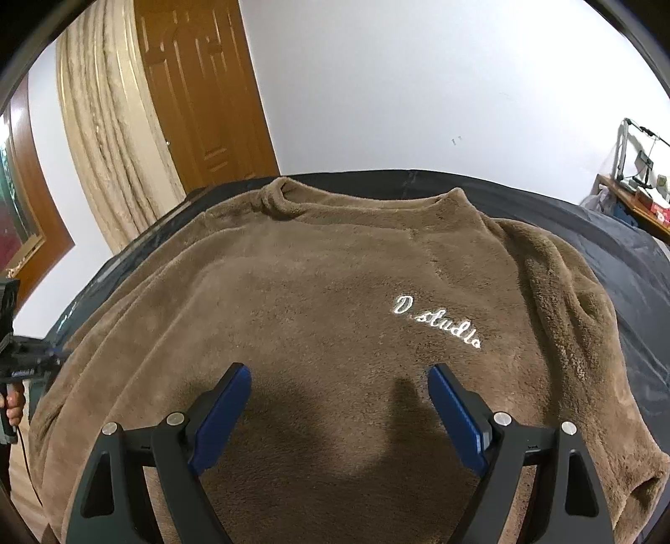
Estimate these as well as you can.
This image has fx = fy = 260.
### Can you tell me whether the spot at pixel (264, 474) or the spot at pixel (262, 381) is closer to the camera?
the spot at pixel (264, 474)

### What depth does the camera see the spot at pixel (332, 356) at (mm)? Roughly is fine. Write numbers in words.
one hundred fifty-two millimetres

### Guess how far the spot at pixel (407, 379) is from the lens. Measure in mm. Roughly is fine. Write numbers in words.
one hundred thirty-four millimetres

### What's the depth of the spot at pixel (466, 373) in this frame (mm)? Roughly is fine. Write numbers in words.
one hundred twenty-eight millimetres

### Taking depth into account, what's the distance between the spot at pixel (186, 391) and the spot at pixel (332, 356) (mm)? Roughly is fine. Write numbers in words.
one hundred five millimetres

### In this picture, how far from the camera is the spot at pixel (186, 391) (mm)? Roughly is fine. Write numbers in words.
one hundred forty-six millimetres

